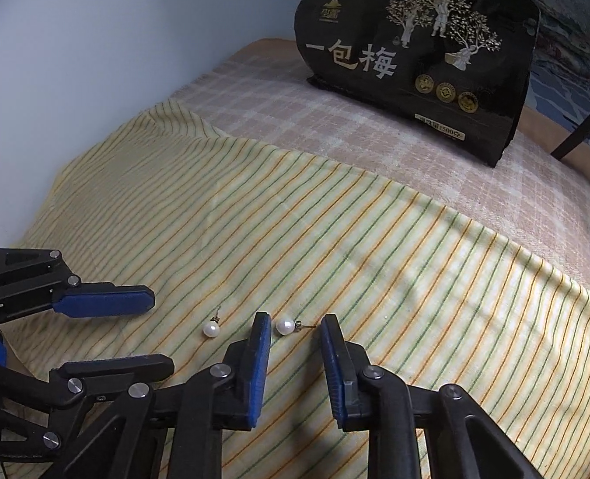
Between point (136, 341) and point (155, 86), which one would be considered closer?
point (136, 341)

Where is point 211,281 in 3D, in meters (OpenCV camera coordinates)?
(-0.047, 0.024, 0.147)

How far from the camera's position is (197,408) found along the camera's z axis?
0.192 feet

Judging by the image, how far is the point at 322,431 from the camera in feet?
0.316

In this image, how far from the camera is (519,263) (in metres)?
0.119

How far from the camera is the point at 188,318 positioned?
13.6 centimetres

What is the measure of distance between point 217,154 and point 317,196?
9.8 centimetres

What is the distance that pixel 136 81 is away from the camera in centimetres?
28.6

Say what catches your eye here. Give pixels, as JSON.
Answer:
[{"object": "wall", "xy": [92, 55]}]

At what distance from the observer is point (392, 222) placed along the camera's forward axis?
151 mm

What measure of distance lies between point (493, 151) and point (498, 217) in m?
0.063

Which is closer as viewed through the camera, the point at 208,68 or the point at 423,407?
the point at 423,407

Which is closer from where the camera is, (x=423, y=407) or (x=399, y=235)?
(x=423, y=407)

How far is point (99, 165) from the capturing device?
0.814ft

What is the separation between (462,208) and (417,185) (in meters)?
0.035

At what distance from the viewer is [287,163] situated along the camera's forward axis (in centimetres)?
19.1

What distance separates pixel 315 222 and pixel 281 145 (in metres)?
0.087

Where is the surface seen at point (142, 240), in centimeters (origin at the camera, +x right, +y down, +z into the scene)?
(-10.9, 0.0, 17.2)
